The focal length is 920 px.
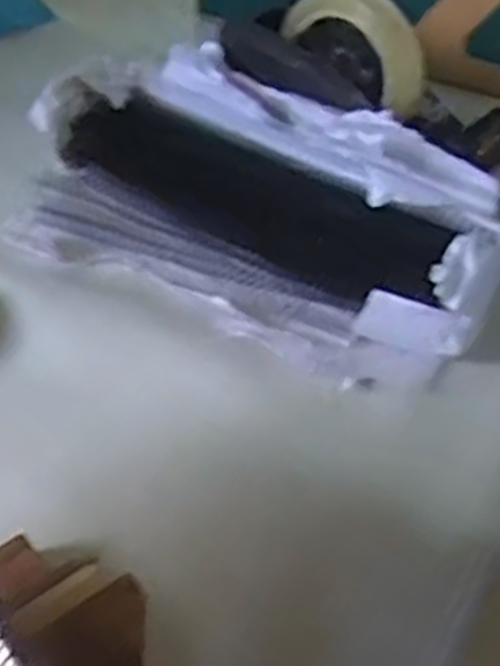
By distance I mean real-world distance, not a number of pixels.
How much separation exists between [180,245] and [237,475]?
165mm

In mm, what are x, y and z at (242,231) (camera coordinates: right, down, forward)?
(-5, -68, 611)

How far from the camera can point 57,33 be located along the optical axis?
0.750 m

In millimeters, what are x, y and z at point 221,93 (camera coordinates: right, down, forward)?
(-18, -151, 577)

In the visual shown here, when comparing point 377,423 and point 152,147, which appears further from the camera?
point 152,147

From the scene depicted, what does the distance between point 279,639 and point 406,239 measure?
24.2 cm

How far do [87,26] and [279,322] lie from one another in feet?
1.368

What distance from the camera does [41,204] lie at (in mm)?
601

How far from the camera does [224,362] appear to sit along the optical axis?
519 mm

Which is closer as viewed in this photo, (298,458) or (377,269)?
(298,458)

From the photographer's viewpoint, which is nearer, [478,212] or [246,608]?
[246,608]

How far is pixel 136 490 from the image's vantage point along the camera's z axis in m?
0.486

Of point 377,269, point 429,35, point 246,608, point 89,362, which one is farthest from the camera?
point 429,35

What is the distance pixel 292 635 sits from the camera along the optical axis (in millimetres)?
453

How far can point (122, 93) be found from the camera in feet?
2.050

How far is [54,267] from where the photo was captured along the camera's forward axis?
0.563 meters

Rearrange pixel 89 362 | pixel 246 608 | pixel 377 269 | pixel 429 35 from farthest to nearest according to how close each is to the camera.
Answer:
pixel 429 35
pixel 377 269
pixel 89 362
pixel 246 608

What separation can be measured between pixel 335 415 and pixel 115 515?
128 millimetres

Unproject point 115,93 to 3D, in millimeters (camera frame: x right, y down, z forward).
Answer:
(-92, -164, 623)

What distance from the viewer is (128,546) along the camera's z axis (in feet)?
1.550

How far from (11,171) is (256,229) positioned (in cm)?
17.2

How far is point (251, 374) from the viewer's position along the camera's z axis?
0.513m
